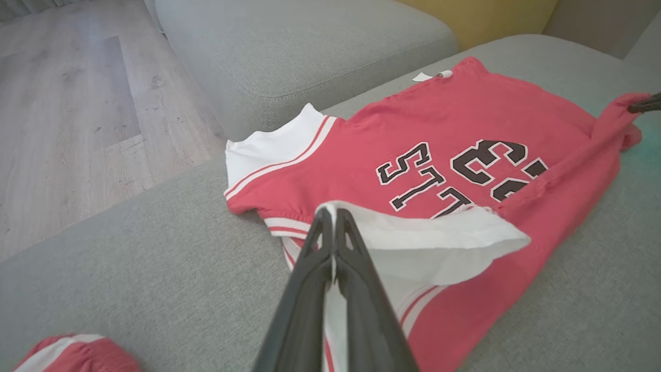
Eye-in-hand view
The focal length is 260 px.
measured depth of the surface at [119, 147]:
0.904m
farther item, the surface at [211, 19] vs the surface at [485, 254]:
the surface at [211, 19]
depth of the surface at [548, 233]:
0.198m
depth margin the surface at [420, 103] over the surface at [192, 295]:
0.136m
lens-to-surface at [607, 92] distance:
0.363m
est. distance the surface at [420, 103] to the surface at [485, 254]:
0.248m
